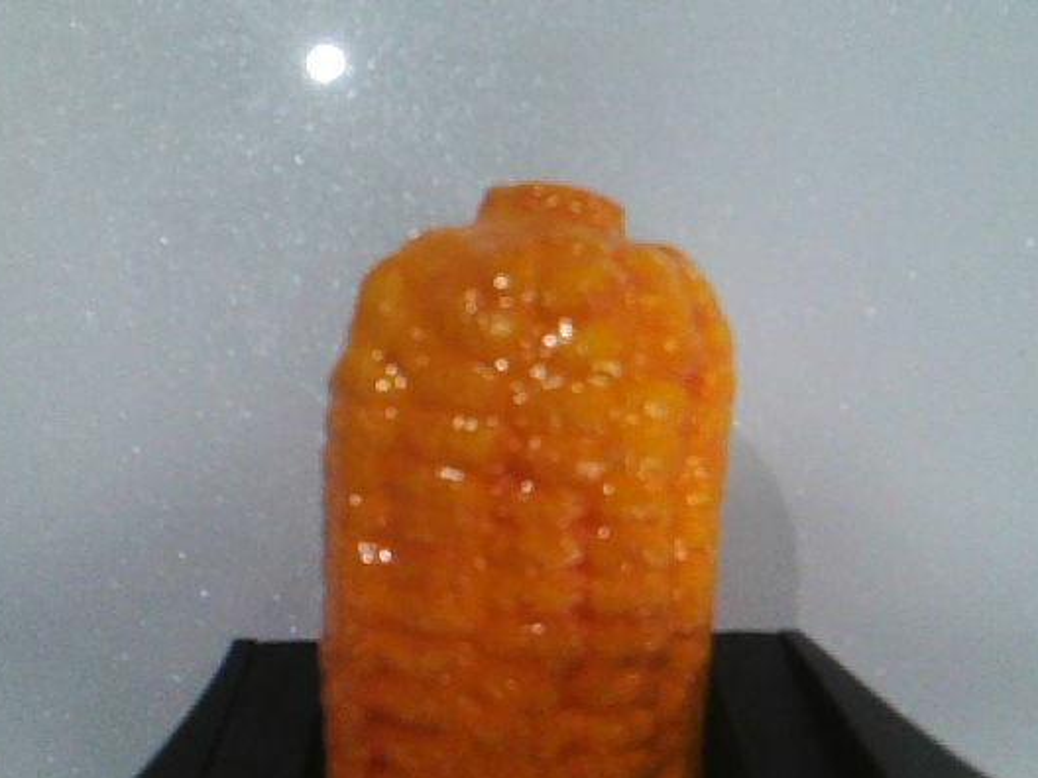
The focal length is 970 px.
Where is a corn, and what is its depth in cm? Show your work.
Position in the image: (533, 382)
Opposite edges: (326, 560), (716, 568)
Size in pixels = √((716 − 326)² + (568 − 560)²) = 390 px
True size ≈ 3.9 cm
Distance = focal length × true size ÷ size in pixels = 970 × 3.9 ÷ 390 = 9.7 cm
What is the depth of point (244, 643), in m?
0.105
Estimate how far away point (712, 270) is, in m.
0.136
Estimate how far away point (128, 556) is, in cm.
14.0
